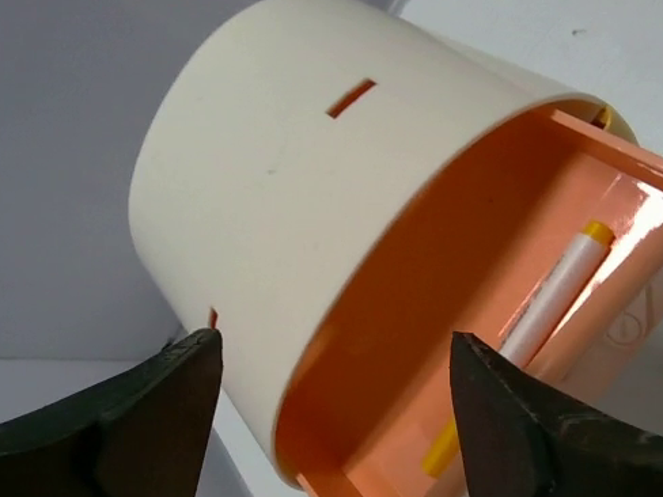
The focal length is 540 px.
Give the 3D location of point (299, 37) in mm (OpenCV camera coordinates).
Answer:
(-14, -96, 250)

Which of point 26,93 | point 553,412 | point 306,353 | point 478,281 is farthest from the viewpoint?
point 26,93

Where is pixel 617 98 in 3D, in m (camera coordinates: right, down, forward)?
(0.205, -0.107, 0.378)

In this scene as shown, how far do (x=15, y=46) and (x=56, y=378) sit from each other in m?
0.347

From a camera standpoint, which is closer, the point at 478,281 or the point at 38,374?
the point at 478,281

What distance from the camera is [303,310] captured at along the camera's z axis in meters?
0.190

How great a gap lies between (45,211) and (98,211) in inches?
1.80

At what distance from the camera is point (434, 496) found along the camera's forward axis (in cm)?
15.6

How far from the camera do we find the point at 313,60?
0.770ft

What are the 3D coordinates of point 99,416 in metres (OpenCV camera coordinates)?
(-0.037, 0.027, 0.085)

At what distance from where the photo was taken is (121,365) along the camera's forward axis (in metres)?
0.658

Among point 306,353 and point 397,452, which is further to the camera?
point 397,452

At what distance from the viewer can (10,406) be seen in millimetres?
521

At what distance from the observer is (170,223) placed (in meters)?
0.263

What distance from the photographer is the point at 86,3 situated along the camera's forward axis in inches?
16.26

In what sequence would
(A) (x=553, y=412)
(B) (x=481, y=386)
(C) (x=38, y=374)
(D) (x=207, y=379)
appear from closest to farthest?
(A) (x=553, y=412)
(B) (x=481, y=386)
(D) (x=207, y=379)
(C) (x=38, y=374)

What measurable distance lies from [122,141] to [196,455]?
0.426 metres

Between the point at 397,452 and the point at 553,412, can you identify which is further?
the point at 397,452

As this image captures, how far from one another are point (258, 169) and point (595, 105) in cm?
13.7

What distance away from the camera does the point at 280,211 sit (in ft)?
0.686

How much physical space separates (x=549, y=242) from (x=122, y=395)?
0.177 m

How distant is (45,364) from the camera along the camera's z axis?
0.592 m

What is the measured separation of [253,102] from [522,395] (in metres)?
0.184
